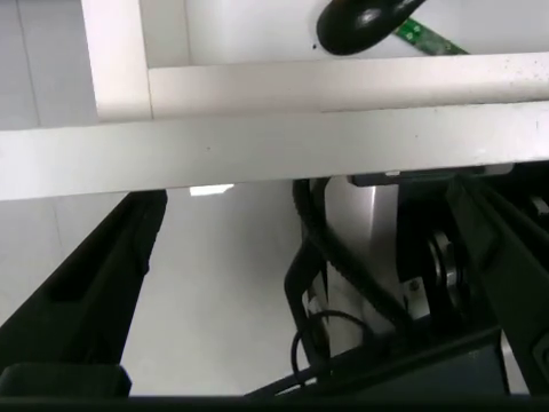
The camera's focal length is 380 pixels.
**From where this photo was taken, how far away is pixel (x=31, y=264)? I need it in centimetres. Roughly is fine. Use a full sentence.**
In this image, the depth of pixel (x=31, y=264) is roughly 64 centimetres.

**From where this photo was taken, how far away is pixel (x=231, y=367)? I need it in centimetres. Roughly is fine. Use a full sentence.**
In this image, the depth of pixel (x=231, y=367) is roughly 78 centimetres.

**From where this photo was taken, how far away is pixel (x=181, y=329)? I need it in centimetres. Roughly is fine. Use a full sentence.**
In this image, the depth of pixel (x=181, y=329) is roughly 75 centimetres.

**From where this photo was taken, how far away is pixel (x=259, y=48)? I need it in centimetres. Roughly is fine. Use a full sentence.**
In this image, the depth of pixel (x=259, y=48) is roughly 27 centimetres.

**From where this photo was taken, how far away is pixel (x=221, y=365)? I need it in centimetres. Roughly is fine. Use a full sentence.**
In this image, the depth of pixel (x=221, y=365) is roughly 78 centimetres.

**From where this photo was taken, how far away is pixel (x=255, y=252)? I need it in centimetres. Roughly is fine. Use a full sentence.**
In this image, the depth of pixel (x=255, y=252) is roughly 71 centimetres.

